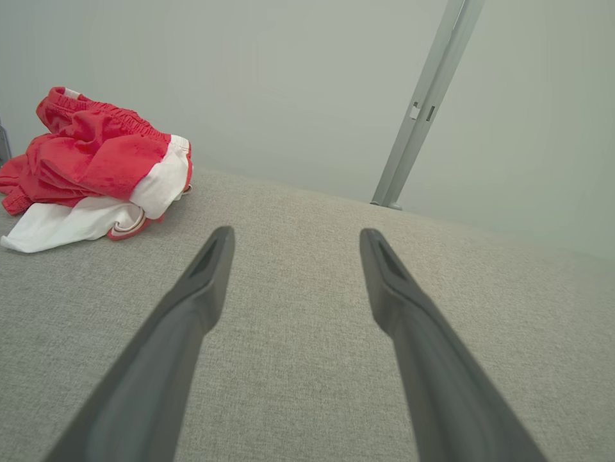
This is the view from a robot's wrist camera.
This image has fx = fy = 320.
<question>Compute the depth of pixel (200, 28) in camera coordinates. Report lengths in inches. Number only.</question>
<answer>24.0</answer>
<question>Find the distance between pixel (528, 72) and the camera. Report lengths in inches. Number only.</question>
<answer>27.4</answer>
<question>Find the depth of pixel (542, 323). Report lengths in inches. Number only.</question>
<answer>13.6</answer>
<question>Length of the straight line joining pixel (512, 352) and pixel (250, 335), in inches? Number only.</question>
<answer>9.5</answer>
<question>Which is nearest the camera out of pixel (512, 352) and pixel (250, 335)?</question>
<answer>pixel (250, 335)</answer>
